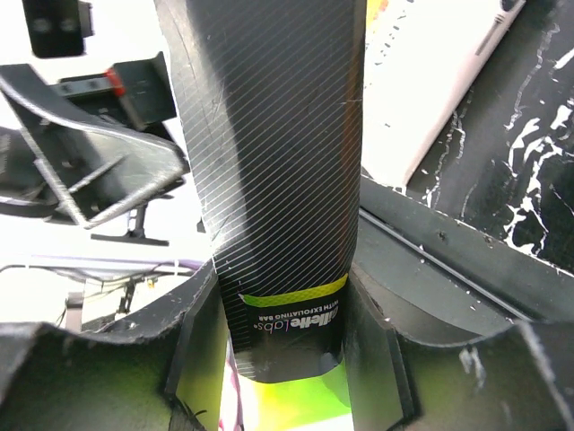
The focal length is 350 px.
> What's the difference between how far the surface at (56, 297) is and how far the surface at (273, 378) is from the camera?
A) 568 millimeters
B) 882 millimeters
A
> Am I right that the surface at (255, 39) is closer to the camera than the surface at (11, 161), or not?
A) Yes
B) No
A
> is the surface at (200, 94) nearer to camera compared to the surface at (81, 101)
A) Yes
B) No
A
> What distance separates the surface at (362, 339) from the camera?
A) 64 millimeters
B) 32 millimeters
A
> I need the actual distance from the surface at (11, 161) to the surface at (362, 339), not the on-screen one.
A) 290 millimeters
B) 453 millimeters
A
